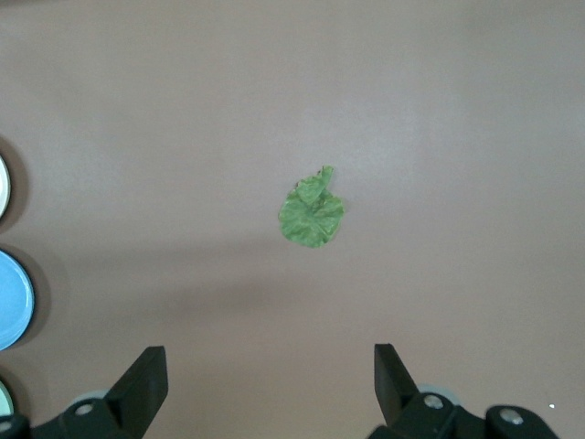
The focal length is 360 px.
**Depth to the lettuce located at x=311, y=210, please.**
613 mm.

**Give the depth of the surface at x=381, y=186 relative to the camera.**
612 mm.

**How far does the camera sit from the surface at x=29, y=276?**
631 mm.

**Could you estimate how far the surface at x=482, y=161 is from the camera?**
606 mm.

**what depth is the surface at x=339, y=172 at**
611 mm.

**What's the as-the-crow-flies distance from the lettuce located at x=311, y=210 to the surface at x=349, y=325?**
217 mm.

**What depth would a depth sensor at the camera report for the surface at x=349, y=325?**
634 mm.

